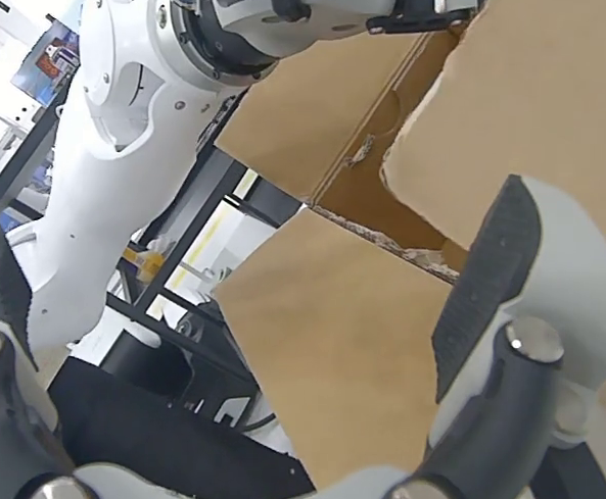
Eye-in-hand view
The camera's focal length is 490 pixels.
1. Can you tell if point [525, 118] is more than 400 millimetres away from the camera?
No
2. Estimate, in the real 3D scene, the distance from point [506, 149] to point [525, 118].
1.4 centimetres
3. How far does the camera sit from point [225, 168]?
95.2 centimetres
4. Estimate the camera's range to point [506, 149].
17.7 centimetres
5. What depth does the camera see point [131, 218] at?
37.0 centimetres
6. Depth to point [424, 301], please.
29.1 centimetres
